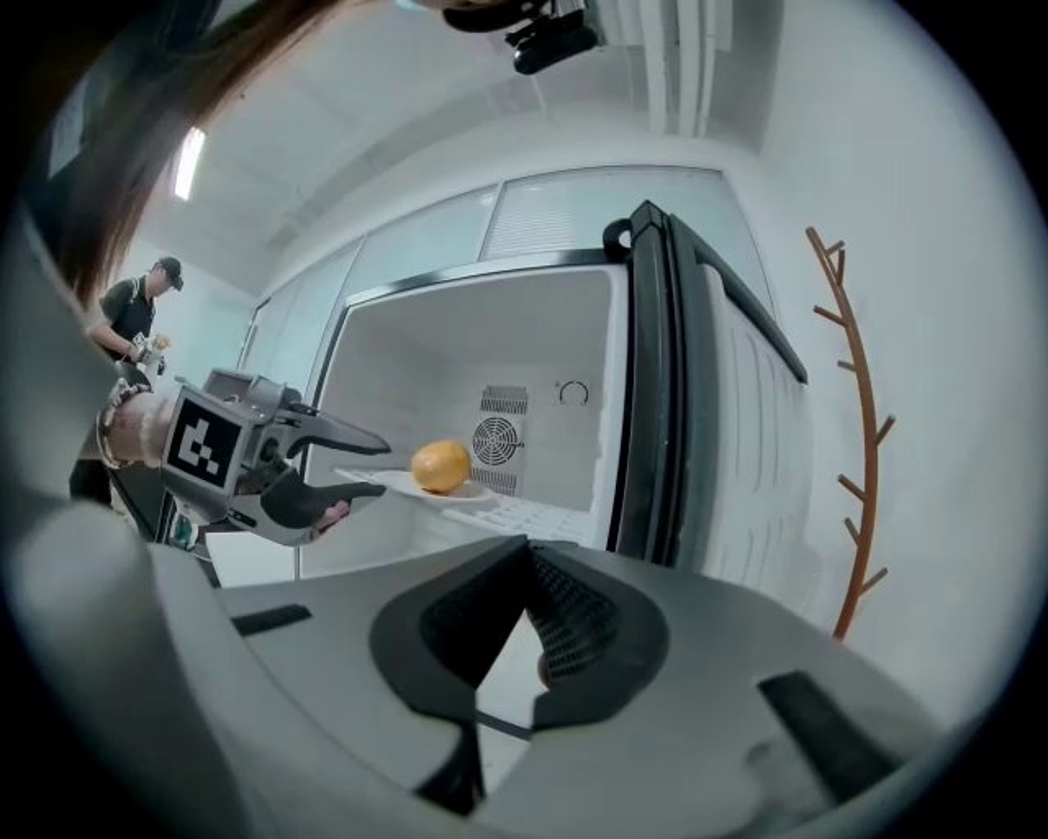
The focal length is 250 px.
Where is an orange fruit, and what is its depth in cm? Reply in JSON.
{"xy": [439, 467], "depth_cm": 26.3}
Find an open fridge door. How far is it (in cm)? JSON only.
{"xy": [655, 377], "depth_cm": 12.3}
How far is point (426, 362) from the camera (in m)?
0.455
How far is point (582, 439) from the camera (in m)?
0.365
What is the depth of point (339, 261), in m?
1.431
